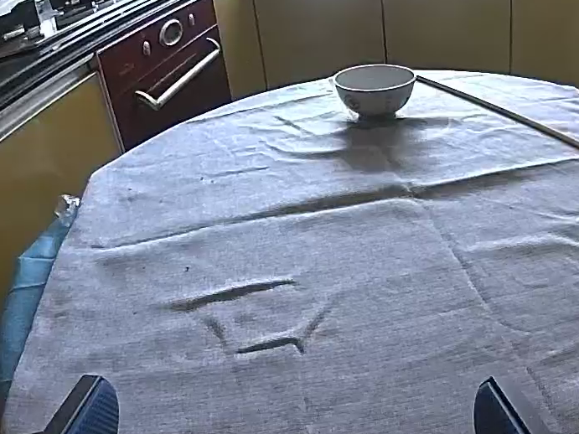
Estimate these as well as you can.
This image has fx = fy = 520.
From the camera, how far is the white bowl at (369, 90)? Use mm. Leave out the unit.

654

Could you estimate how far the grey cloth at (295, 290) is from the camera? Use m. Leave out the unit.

0.436

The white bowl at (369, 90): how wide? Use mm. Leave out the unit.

102

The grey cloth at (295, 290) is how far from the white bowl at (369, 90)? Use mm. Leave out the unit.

341

